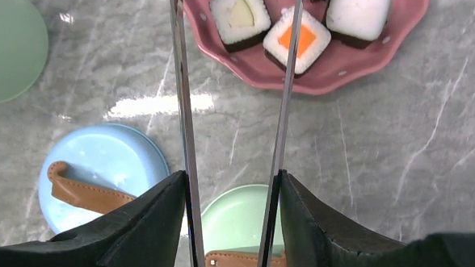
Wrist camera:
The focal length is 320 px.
Which is safer from a crop that removes the bottom part of the photo, the orange-topped square at <305, 40> or the green lid at <245, 248>? Answer: The orange-topped square
Which side border of the image, right or left, has less space between it and the pink dotted plate at <399, 39>? Answer: Right
